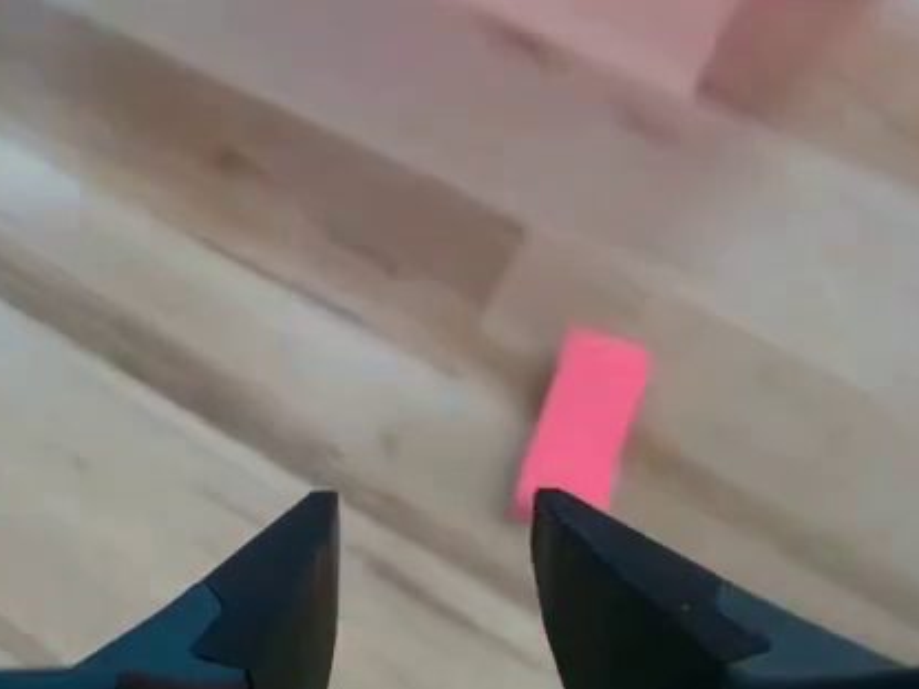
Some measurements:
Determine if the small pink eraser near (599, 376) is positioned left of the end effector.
no
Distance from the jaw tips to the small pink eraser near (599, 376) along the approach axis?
72 millimetres
